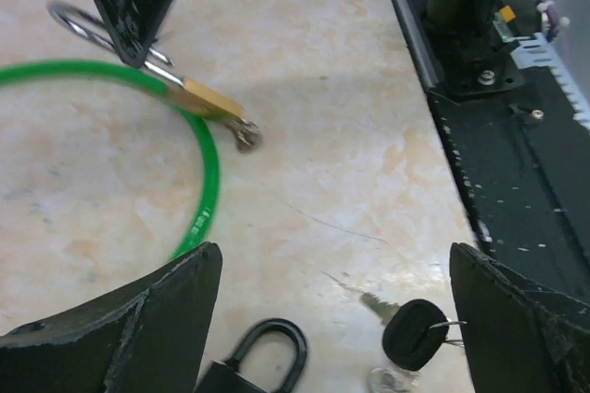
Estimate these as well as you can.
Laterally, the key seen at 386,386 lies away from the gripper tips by 0.03m to the right.
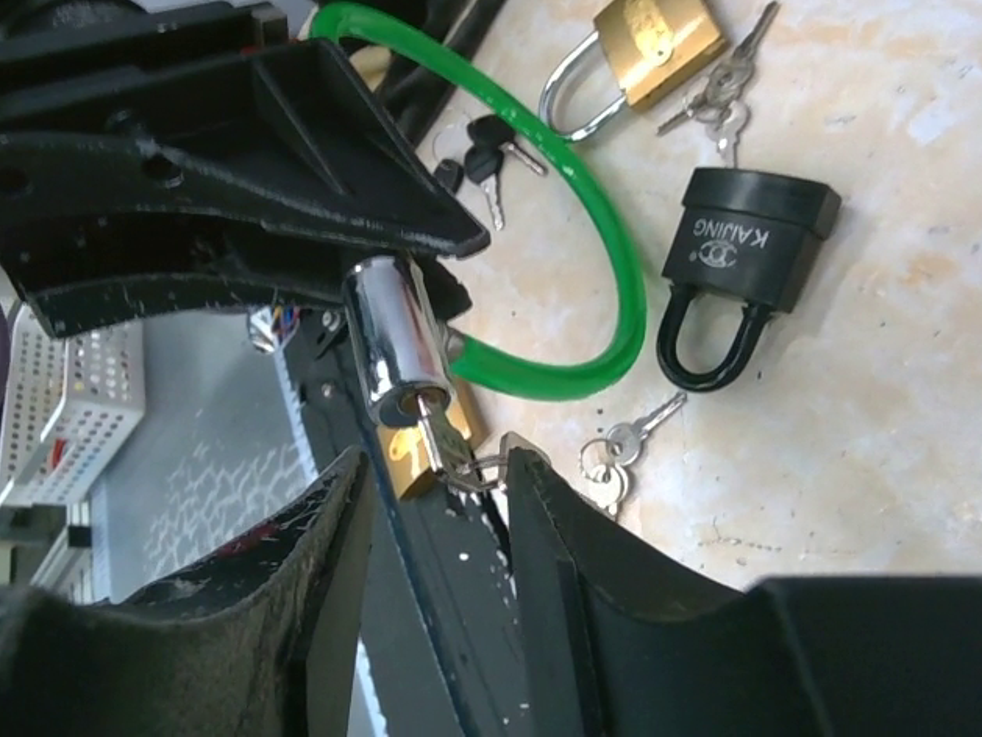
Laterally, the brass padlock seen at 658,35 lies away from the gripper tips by 0.10m to the right.
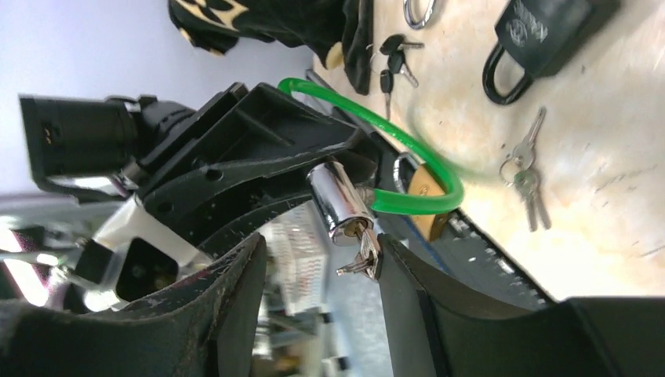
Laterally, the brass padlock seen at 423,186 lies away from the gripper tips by 0.10m to the right.
